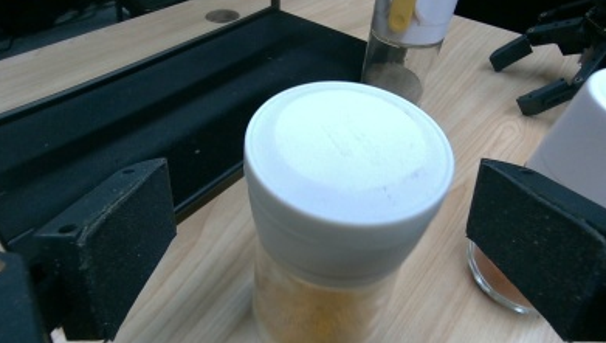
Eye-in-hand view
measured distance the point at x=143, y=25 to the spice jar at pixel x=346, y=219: 49.0 centimeters
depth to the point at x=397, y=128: 9.8 centimeters
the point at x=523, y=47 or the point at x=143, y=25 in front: The point at x=523, y=47
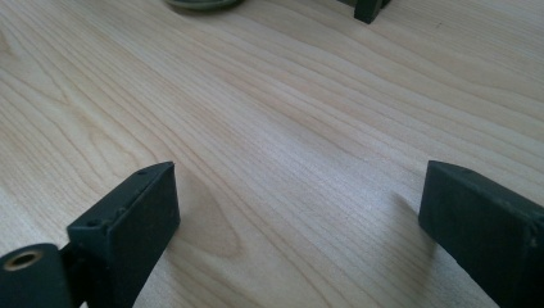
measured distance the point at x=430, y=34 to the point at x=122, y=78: 15.6 centimeters
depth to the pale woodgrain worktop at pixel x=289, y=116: 12.0 centimeters
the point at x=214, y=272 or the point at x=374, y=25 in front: The point at x=214, y=272
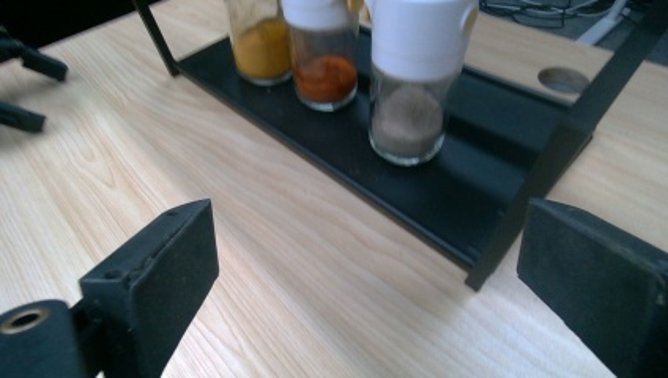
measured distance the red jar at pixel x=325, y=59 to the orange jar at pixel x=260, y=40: 7.8 centimeters
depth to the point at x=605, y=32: 149.1 centimeters
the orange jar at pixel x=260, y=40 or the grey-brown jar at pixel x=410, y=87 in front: The grey-brown jar
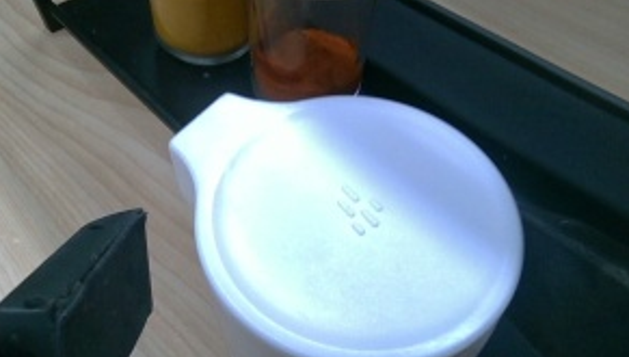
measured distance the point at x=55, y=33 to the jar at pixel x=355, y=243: 32.8 centimeters
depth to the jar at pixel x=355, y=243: 8.1 centimeters
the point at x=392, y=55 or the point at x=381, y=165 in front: The point at x=381, y=165
